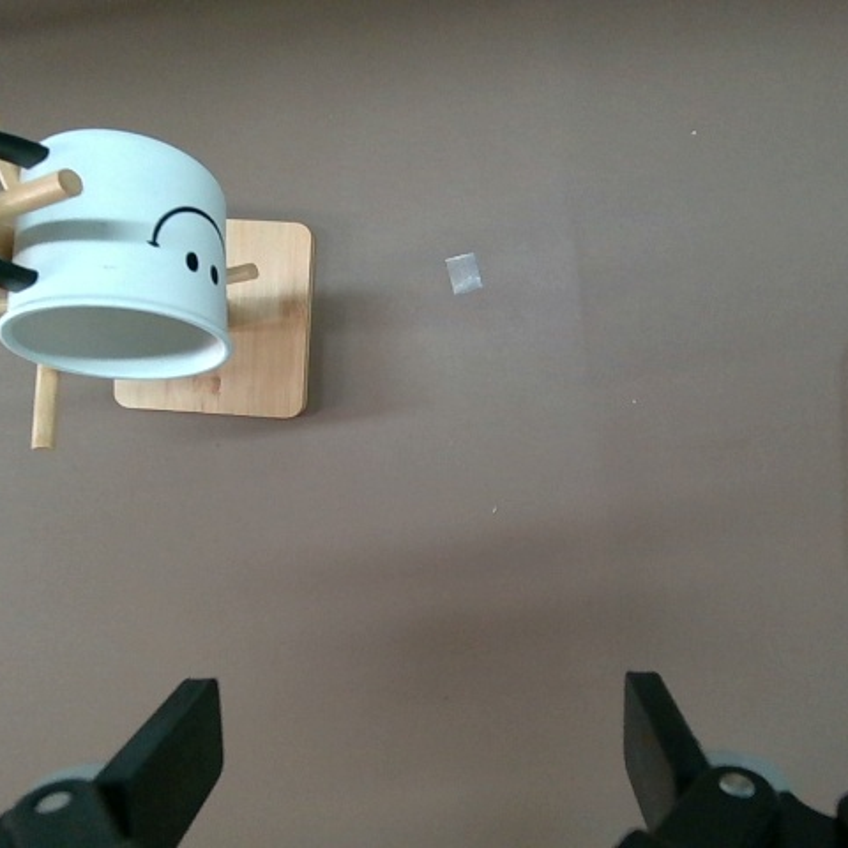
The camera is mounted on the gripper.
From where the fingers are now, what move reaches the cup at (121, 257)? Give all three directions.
131 millimetres to the left, 123 millimetres up, 122 millimetres forward.
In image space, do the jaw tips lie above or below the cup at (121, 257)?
Below.
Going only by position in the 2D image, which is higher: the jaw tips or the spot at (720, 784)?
The jaw tips.
